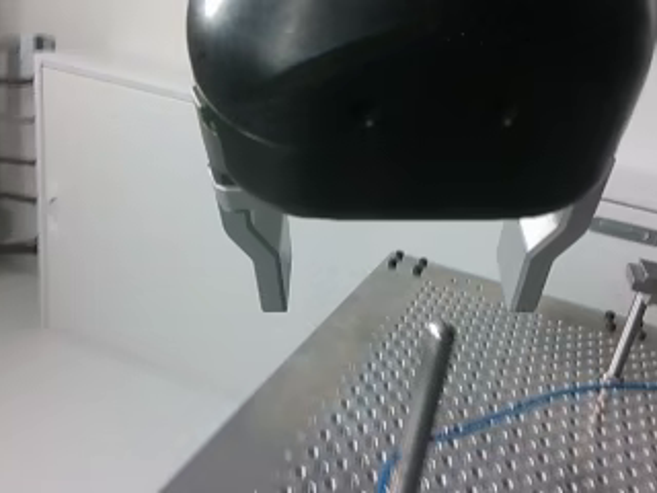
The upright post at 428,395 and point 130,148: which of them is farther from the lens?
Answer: point 130,148
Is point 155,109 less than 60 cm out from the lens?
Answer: no
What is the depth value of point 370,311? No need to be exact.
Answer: roughly 59 cm
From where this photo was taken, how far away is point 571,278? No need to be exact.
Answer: roughly 112 cm
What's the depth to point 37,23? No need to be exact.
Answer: roughly 175 cm
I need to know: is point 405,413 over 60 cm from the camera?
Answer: no
